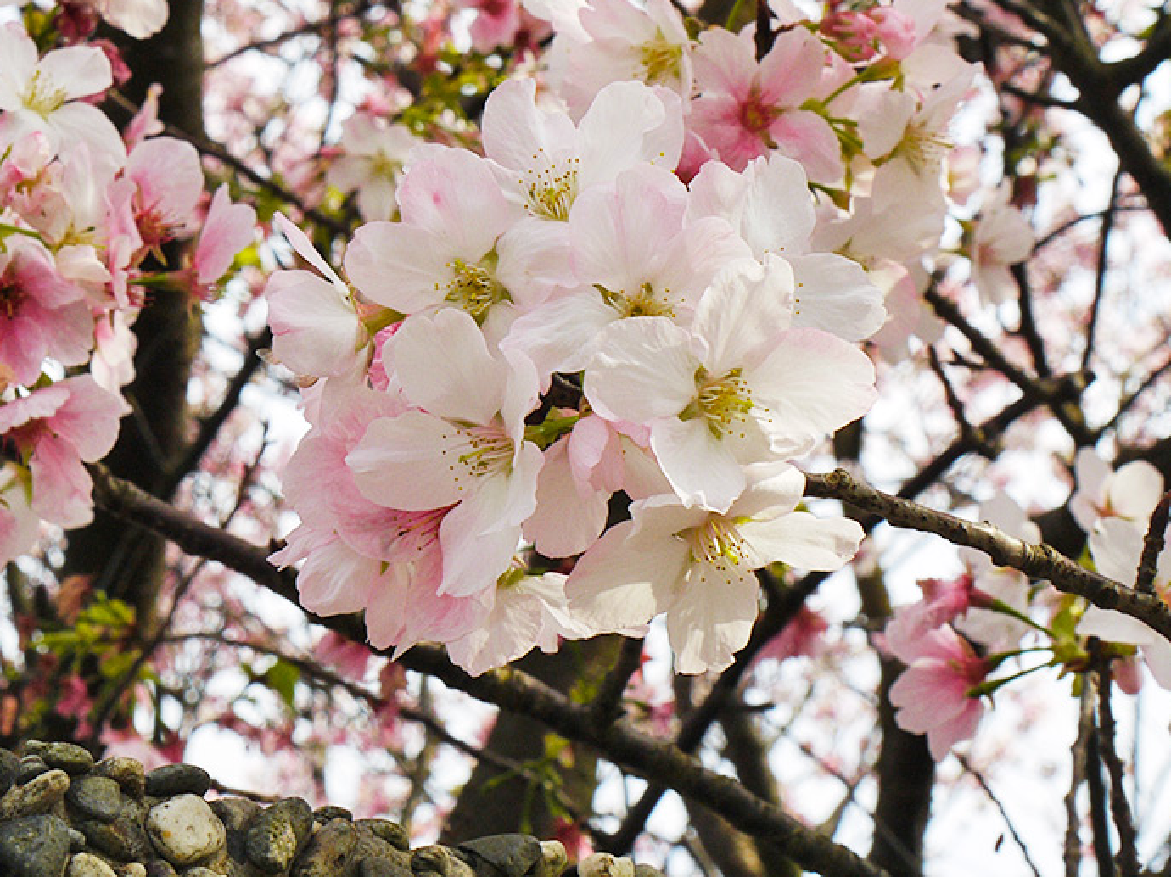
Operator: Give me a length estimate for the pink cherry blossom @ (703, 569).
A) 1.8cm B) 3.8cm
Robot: B)
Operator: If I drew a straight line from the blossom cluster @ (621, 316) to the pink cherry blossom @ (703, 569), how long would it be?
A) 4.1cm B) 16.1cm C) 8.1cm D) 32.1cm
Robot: A)
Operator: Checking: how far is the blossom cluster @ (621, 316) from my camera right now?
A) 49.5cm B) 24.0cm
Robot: B)
